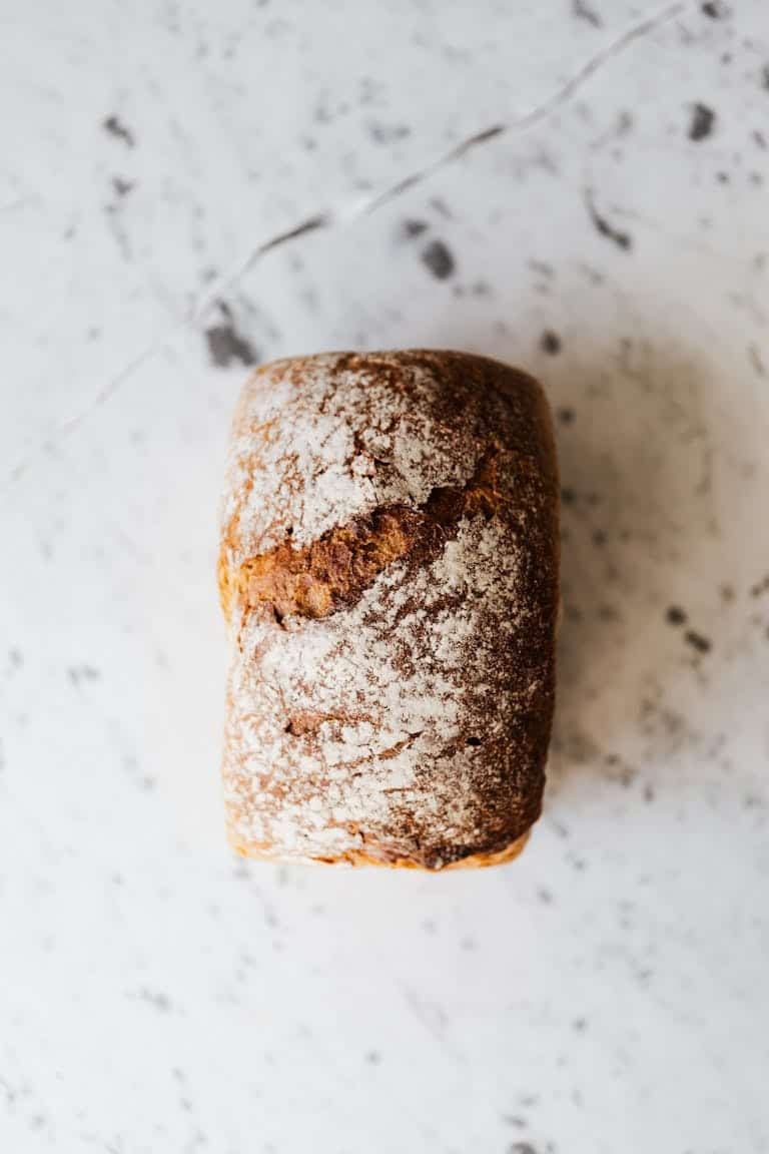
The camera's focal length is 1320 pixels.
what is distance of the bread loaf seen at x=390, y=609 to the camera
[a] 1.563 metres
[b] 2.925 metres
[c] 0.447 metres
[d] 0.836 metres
c
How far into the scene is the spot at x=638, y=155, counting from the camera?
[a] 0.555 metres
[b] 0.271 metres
a
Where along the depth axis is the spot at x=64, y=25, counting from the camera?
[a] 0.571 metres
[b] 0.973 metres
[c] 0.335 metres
a
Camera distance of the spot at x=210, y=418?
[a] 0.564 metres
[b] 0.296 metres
a
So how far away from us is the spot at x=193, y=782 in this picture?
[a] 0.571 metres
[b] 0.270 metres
a
